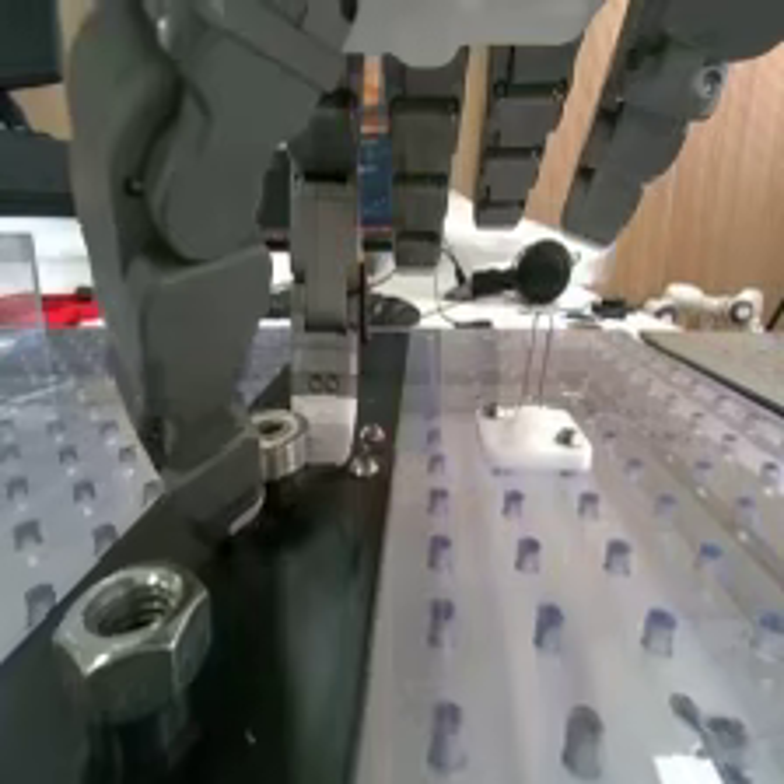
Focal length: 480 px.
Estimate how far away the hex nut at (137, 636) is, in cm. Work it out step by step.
Real size ≈ 2.0 cm
Endpoints: (109, 579), (170, 702)
Size in the image = √((170 − 109)² + (702 − 579)²) = 137 px
Distance from the camera = focal length × real size ÷ size in the image = 480 × 2.0 ÷ 137 = 7.0 cm
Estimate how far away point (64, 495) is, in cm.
16.2
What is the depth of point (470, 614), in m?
0.113
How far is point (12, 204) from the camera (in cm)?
105.4
